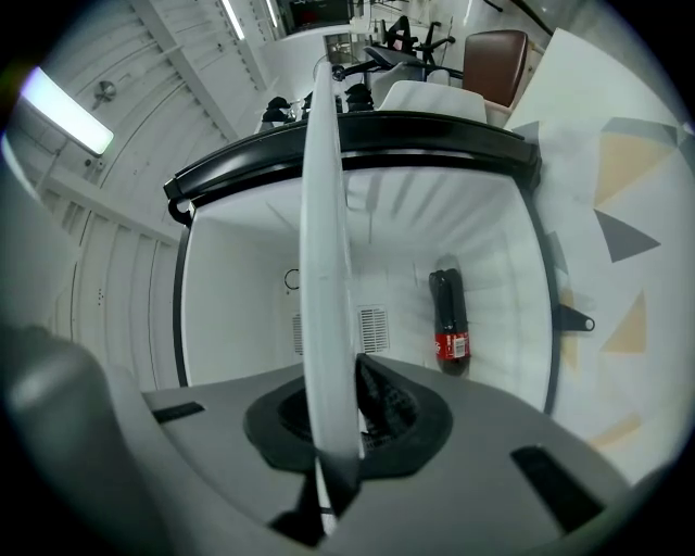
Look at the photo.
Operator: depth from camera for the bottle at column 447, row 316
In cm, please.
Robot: 26.0
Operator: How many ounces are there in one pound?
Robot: 16 ounces
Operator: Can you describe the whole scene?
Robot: A fisheye camera looks past grey gripper parts and a pale upright piece into a white bin-like container with a black rim, where a dark bottle with a red label lies. To the right is a white surface patterned with grey and tan shapes. Chairs are visible in the background, and bright strip lights hang on the left.
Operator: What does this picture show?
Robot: A wide-angle view from a gripper looking into a white, dark-rimmed container with a dark bottle inside, in a room with chairs behind it.
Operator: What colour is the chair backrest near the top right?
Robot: Brown
